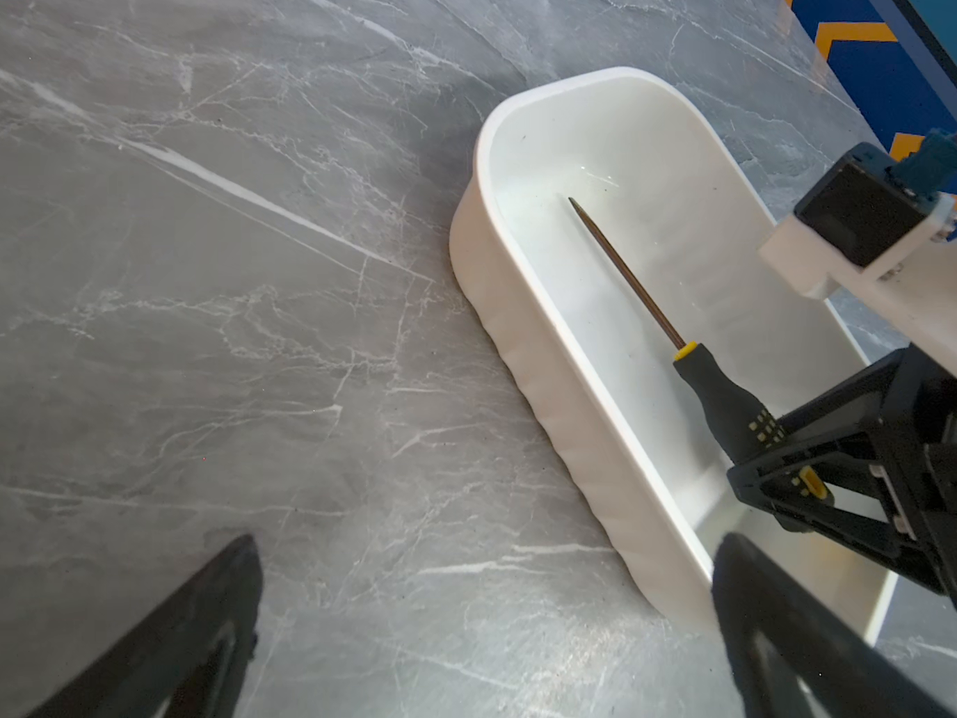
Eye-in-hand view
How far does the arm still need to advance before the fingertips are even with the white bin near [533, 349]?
10.0 cm
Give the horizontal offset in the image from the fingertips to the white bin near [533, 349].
right: 1.7 cm
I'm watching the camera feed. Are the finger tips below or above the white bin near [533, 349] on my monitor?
below
